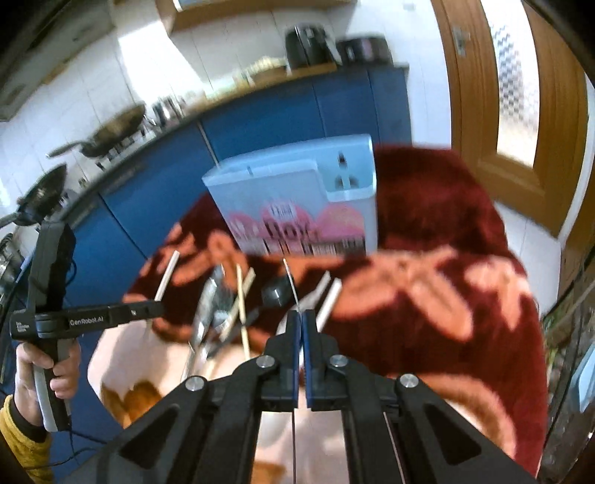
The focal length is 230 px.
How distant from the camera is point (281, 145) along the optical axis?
0.776 metres

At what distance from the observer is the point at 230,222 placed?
0.274m

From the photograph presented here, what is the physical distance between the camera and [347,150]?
0.224m

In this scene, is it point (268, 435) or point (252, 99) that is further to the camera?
point (252, 99)

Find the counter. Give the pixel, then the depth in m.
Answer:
[197, 112], 0.524 m

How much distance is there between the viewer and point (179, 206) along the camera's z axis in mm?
660

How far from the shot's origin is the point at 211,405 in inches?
2.38

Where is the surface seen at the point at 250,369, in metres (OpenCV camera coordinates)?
(-0.017, 0.040, 0.074)

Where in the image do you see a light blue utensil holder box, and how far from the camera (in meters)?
(297, 193), 0.211 meters

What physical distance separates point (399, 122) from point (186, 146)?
1.181 m

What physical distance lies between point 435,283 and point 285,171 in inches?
6.92

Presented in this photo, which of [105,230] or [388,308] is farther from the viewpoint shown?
[105,230]

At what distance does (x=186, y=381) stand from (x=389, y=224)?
27.7cm

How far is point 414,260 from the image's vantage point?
0.213 meters

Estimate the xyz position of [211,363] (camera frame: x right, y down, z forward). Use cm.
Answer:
(-8.7, 10.4, 19.8)

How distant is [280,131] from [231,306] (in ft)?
2.371

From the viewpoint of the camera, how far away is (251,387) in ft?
0.213

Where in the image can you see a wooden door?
(520, 93)

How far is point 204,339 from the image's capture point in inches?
8.66
